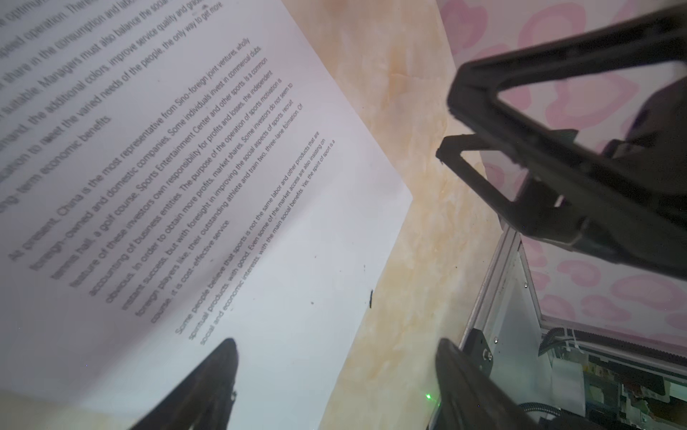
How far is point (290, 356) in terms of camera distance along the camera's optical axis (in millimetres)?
153

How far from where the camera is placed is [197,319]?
12.1 cm

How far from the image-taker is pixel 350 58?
188mm

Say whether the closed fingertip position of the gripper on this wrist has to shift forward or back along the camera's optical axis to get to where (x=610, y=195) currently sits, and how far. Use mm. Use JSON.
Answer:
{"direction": "back", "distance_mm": 31}

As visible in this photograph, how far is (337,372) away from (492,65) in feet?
0.618

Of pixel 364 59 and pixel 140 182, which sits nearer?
pixel 140 182

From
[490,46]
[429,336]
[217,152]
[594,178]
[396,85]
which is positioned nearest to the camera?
[594,178]

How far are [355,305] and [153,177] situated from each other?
0.150 meters

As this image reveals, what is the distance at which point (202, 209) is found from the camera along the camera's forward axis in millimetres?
123

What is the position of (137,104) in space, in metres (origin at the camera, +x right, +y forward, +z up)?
(-0.089, 0.108, 0.046)

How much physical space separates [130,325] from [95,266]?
0.028m

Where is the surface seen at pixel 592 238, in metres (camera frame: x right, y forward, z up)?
(0.115, 0.108, -0.010)

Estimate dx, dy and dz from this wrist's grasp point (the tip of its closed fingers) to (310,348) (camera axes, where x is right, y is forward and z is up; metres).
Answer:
(-0.016, 0.068, -0.033)

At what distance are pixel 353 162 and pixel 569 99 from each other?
308 millimetres

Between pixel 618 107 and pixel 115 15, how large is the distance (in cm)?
45.5

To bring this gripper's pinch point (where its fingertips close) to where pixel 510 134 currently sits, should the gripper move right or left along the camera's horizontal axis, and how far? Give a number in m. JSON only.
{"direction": "right", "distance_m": 0.056}

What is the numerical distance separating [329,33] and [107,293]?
194 millimetres

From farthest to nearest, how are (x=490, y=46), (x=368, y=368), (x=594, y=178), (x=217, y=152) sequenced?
(x=490, y=46)
(x=368, y=368)
(x=217, y=152)
(x=594, y=178)

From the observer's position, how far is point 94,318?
0.098 m

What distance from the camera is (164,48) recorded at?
114 mm

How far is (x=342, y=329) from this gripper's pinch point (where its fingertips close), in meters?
0.090

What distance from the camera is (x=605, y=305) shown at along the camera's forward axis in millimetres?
417

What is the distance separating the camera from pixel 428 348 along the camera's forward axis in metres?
0.251

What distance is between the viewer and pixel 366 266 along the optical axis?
196 millimetres

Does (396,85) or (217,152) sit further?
(396,85)

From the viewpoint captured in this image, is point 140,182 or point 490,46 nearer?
point 140,182

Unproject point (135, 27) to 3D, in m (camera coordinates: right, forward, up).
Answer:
(-0.090, 0.108, 0.078)
